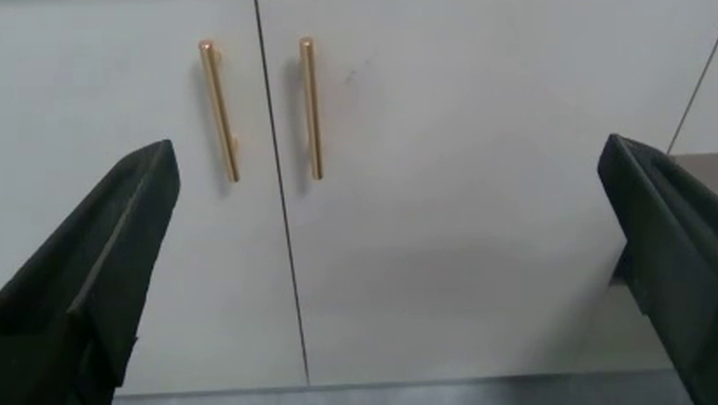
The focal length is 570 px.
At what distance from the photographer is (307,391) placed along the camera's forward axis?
1.014 metres

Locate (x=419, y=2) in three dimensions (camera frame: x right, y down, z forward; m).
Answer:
(0.050, -0.162, 0.449)

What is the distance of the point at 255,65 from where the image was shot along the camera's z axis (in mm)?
479

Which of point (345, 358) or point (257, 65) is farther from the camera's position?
point (345, 358)

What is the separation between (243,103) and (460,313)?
1.455 feet

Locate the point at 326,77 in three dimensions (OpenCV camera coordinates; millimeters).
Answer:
(-27, -111, 493)

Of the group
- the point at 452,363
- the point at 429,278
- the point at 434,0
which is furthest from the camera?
the point at 452,363

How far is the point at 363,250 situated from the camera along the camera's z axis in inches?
26.32

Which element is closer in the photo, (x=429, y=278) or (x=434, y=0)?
(x=434, y=0)

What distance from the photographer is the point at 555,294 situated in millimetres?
770

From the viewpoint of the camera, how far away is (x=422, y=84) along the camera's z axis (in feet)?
1.661

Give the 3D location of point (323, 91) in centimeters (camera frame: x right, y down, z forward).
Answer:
(-3.1, -10.0, 50.4)

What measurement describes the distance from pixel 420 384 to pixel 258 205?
1.877 ft

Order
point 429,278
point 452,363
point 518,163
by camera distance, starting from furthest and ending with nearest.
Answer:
point 452,363 → point 429,278 → point 518,163

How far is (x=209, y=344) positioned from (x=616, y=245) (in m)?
0.554

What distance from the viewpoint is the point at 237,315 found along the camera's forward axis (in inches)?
29.28

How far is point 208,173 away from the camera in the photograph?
22.12 inches

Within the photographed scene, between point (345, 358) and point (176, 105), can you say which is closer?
point (176, 105)

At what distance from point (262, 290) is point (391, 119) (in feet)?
0.987

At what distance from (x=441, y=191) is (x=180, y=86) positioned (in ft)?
0.948

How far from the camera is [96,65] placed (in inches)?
18.23

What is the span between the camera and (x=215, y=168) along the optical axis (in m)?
0.557

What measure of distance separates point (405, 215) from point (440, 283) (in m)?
0.143
